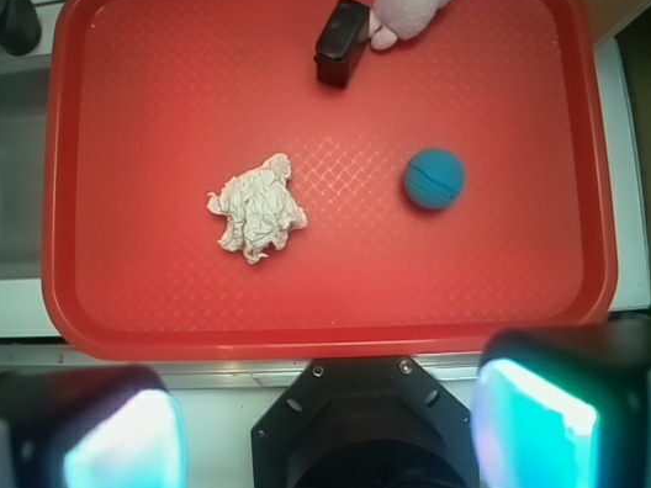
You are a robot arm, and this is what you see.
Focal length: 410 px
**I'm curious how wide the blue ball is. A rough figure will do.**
Approx. 38 millimeters.

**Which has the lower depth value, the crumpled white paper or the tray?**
The crumpled white paper.

